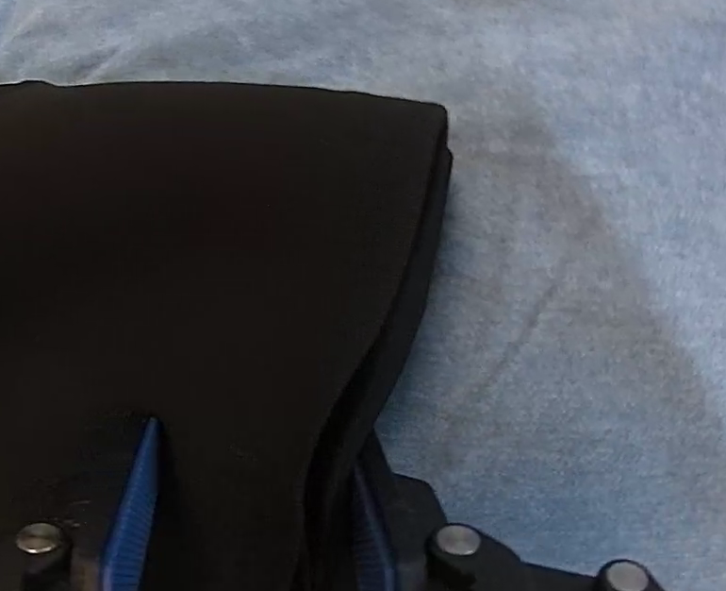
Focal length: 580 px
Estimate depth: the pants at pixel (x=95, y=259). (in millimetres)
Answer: That's 118 mm.
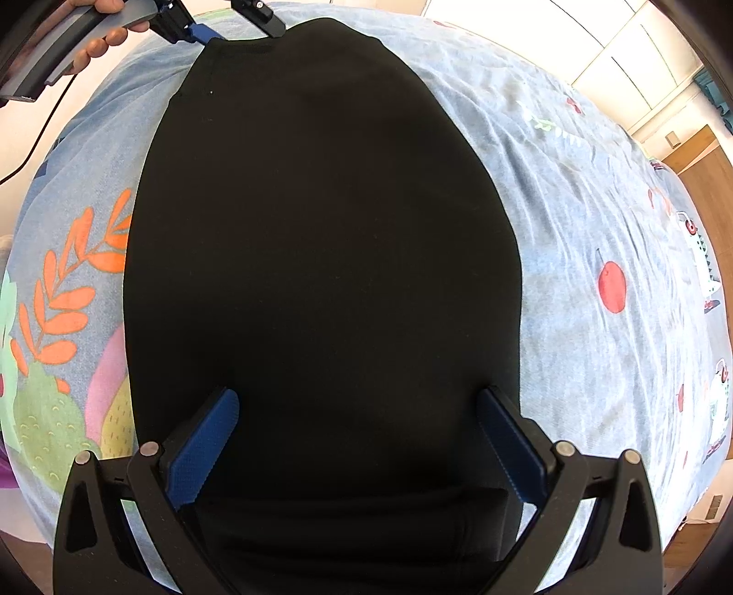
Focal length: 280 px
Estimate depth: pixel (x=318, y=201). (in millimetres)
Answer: That's 116 mm.
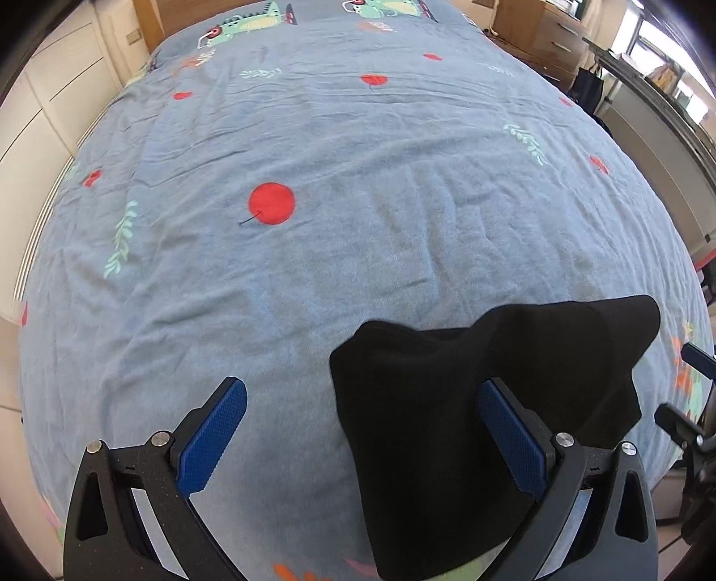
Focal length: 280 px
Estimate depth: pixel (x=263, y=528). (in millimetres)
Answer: That's 137 mm.
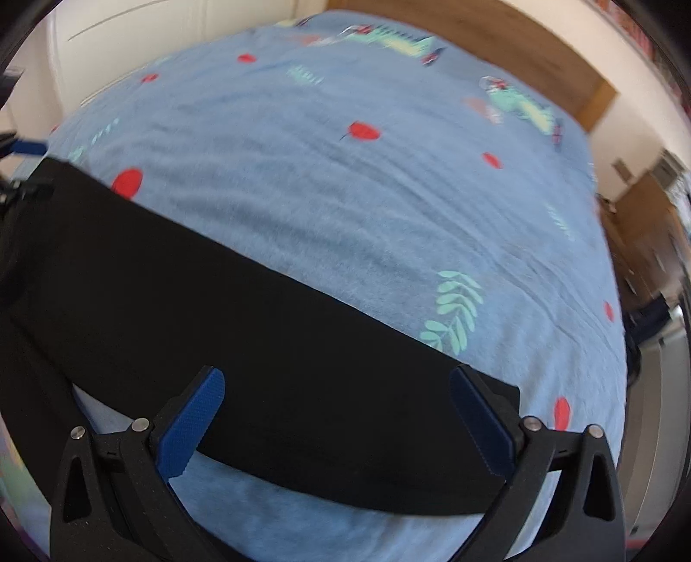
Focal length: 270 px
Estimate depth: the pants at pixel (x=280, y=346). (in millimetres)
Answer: That's 169 mm.
